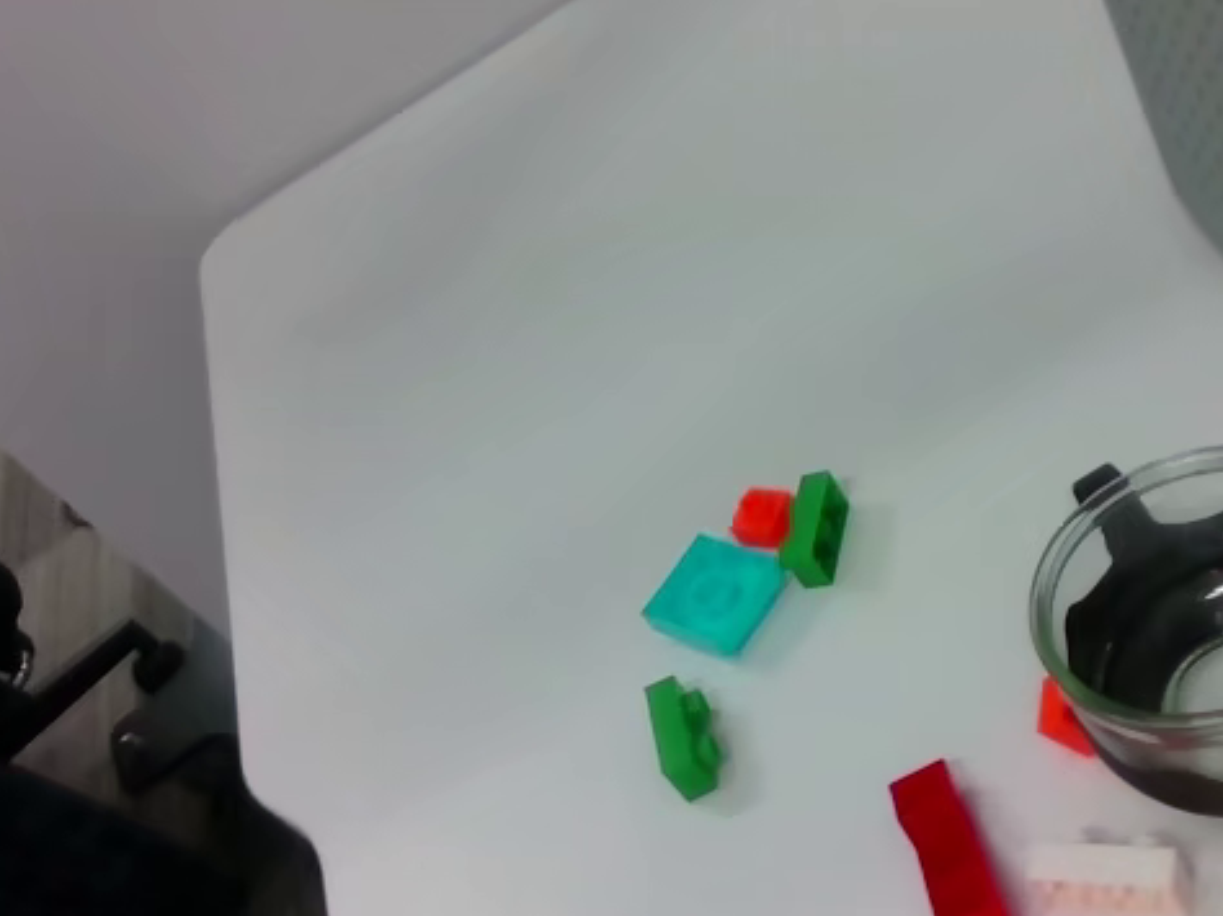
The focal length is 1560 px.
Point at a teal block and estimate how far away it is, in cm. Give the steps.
Position in the image: (723, 587)
Opposite edges: (684, 642), (747, 551)
Size in the image = √((747 − 684)² + (642 − 551)²) = 111 px
Real size ≈ 3.2 cm
Distance from the camera = focal length × real size ÷ size in the image = 1560 × 3.2 ÷ 111 = 45.0 cm
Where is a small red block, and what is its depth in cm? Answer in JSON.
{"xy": [765, 509], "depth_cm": 45.6}
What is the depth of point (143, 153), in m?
0.761
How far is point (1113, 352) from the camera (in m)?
0.448
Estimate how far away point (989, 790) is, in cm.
37.3
